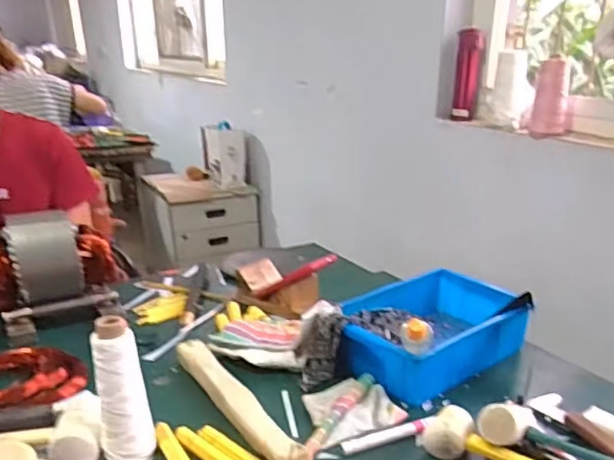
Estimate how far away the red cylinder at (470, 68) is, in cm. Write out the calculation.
Edge pixels: (472, 26), (464, 120)
Actual size ≈ 25.3 cm
Apparent size = sqrt((472 - 464)^2 + (120 - 26)^2) = 94 px
Focal length ≈ 580 px
Depth = focal length * actual size / apparent size = 580 * 25.3 / 94 = 156.1 cm
